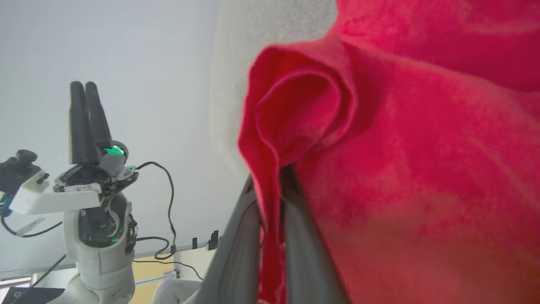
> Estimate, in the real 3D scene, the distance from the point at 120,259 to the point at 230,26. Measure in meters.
Straight line: 0.381m.
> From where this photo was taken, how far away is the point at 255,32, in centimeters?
26.5cm or so.
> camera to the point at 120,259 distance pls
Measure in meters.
I'd say 0.257m.
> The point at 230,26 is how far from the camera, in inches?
The camera is 13.6in from the point at 230,26.
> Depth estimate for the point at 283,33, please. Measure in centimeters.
Maybe 21.4cm.
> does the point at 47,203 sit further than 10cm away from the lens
Yes
